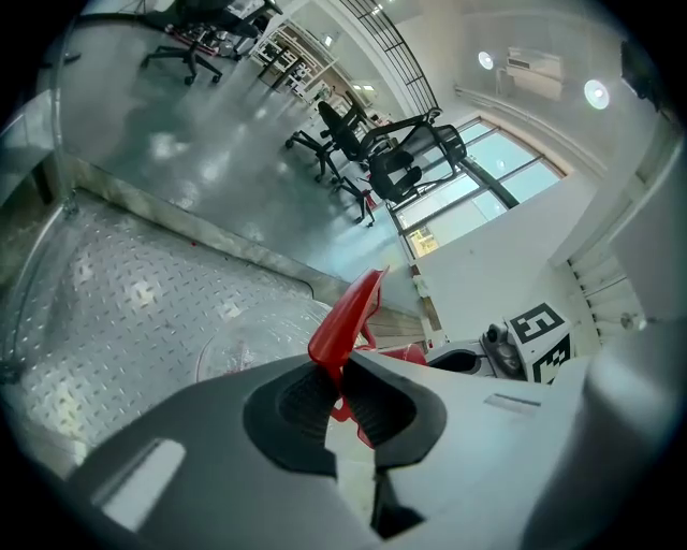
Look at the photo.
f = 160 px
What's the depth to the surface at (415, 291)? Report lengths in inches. 104.4
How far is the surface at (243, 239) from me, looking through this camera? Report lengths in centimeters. 51.7
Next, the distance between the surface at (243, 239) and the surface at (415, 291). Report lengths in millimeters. 2726
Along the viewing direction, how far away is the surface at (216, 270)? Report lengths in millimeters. 488
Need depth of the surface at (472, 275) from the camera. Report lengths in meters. 2.385
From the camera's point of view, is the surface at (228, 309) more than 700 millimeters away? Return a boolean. False
